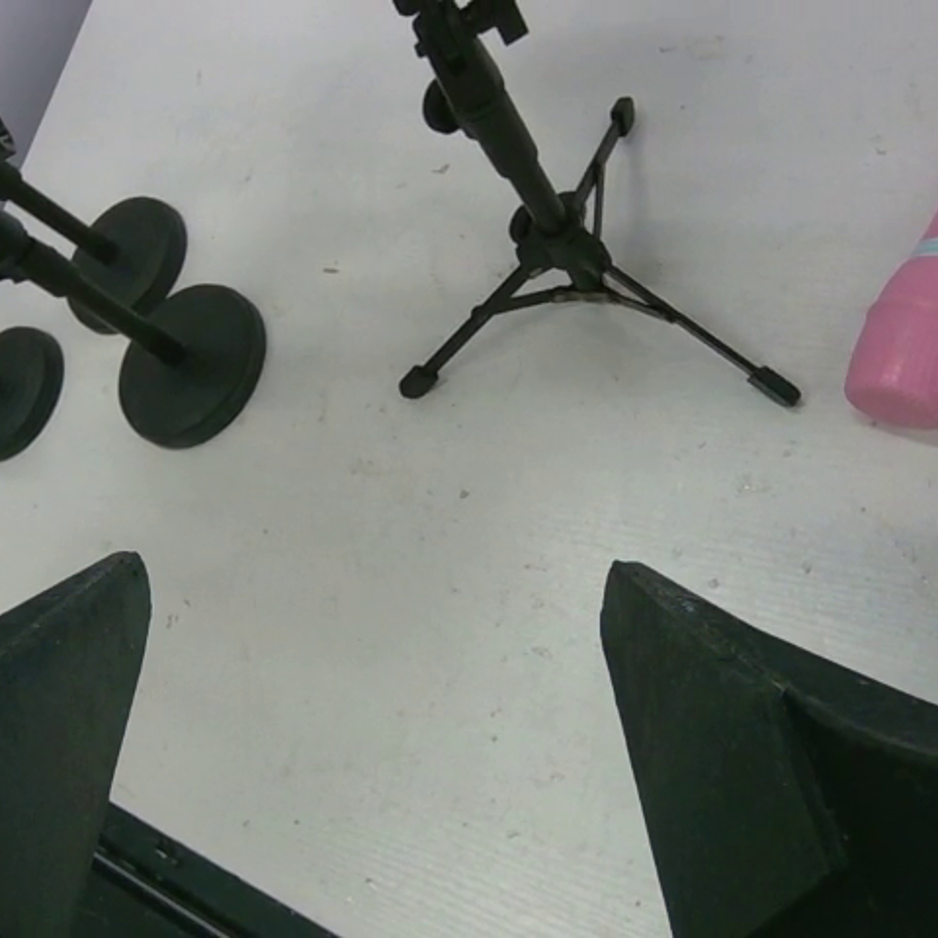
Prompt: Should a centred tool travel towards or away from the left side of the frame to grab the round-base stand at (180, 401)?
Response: Towards.

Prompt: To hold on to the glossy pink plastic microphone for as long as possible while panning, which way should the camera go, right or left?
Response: Right.

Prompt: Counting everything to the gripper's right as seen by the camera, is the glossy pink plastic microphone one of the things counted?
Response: Yes.

